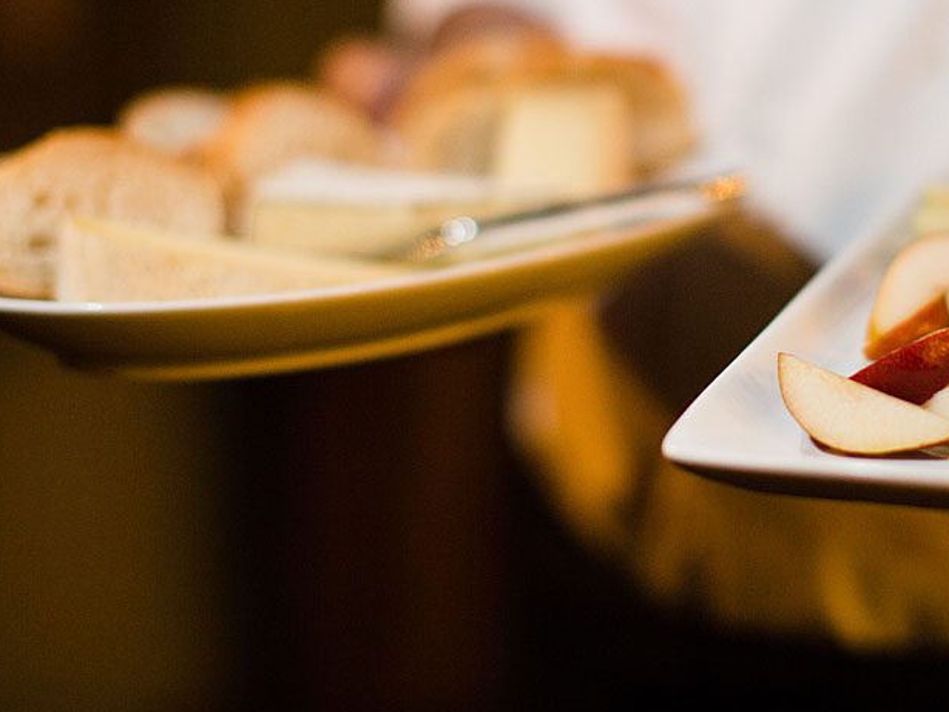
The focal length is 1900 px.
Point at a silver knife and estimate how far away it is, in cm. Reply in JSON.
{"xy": [557, 220], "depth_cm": 84.6}
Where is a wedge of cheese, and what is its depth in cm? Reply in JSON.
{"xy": [187, 266], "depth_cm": 76.2}
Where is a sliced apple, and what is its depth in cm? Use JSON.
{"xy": [858, 413], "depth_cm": 64.0}
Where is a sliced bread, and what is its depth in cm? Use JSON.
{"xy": [76, 189], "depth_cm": 80.6}
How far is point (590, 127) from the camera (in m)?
0.994
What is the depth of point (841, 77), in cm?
110.8
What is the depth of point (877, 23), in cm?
109.2
